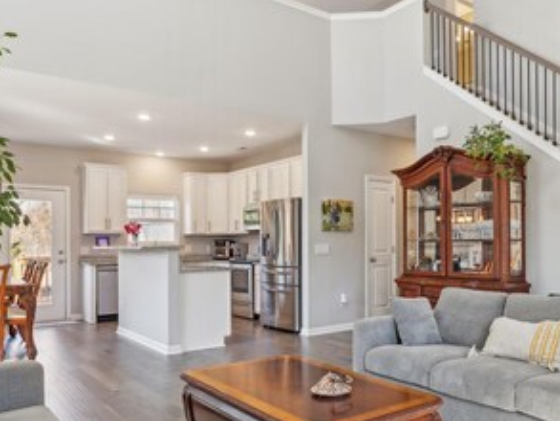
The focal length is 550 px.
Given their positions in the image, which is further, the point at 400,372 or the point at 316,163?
the point at 316,163

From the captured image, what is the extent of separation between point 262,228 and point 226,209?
6.87 feet

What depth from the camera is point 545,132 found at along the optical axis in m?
5.45

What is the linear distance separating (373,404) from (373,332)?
145 centimetres

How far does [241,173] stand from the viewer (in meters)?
9.23

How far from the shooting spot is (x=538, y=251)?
496 cm

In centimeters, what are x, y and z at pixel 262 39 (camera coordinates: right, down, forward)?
(-15, -197, 655)

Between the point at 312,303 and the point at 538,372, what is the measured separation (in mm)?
4167

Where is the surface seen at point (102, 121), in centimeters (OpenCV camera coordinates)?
(-207, -105, 707)

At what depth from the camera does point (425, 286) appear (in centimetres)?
538

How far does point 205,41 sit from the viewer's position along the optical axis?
617cm

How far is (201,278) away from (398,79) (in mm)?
3348

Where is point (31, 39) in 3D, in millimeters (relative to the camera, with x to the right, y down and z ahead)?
(-2127, -1490, 5304)

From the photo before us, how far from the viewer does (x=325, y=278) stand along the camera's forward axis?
6.95m

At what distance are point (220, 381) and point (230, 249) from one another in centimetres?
703

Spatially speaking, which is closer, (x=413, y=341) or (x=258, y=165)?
(x=413, y=341)

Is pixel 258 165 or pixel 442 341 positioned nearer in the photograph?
pixel 442 341

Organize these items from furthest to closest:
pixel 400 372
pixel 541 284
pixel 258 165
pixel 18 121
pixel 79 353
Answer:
pixel 258 165, pixel 18 121, pixel 79 353, pixel 541 284, pixel 400 372

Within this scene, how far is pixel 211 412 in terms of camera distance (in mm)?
2594

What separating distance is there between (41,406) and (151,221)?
23.3 ft

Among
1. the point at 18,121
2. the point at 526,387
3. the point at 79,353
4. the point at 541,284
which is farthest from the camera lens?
the point at 18,121

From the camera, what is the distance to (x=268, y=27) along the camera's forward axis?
6.60 m

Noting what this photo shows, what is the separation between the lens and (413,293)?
5507 mm
